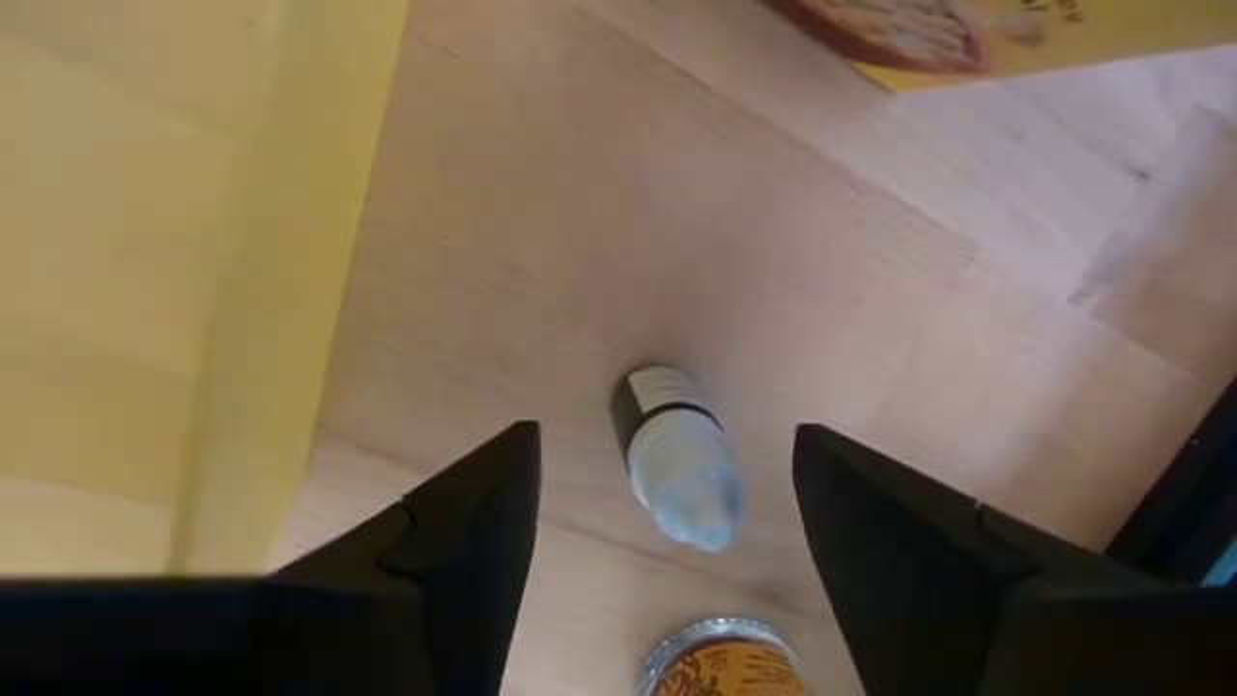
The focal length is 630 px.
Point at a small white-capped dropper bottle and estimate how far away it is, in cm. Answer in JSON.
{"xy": [681, 461], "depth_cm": 9.5}
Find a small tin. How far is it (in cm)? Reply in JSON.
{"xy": [725, 656], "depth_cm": 13.9}
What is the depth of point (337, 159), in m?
0.113
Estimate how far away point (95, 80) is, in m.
0.105
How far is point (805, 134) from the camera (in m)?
0.123
